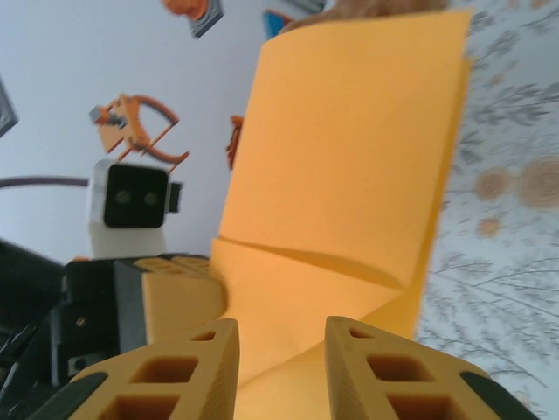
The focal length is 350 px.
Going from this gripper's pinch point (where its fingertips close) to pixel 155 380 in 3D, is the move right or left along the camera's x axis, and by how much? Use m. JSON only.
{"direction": "left", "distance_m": 0.027}

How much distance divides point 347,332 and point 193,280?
101 mm

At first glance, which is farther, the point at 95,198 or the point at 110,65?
the point at 110,65

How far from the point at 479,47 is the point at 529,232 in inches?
7.52

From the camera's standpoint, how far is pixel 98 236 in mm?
210

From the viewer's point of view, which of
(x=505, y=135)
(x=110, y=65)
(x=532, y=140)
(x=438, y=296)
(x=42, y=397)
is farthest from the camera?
(x=110, y=65)

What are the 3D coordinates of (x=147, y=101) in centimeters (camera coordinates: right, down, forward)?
(-25.4, -20.5, 65.4)

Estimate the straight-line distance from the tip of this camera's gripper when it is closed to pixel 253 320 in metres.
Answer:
0.066

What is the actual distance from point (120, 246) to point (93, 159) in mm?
501

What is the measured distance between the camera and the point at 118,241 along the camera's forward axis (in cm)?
21.5

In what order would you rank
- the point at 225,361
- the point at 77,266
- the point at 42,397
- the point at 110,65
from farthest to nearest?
the point at 110,65
the point at 42,397
the point at 77,266
the point at 225,361

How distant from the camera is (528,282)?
0.830 feet

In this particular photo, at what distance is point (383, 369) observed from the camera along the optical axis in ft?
0.240

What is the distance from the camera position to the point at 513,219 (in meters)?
0.273

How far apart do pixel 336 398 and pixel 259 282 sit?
0.080 metres

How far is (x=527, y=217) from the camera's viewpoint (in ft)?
0.862

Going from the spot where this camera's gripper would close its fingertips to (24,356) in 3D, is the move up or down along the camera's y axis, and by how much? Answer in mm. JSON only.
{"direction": "down", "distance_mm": 68}

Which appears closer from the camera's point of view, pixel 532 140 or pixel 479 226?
pixel 532 140

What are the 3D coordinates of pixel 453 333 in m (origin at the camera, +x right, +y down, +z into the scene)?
(0.151, 0.108, 0.297)

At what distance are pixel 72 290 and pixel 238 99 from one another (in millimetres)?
601

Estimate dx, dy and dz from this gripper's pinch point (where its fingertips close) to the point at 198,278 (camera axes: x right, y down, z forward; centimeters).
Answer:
(-4.0, -0.1, 7.2)

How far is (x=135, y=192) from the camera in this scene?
0.218 metres

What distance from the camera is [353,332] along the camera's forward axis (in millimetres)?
82

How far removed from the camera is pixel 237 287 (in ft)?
0.534

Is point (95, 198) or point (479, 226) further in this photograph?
point (479, 226)

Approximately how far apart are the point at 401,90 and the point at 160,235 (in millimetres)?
176

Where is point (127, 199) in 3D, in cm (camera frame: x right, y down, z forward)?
(-9.6, -0.6, 21.5)
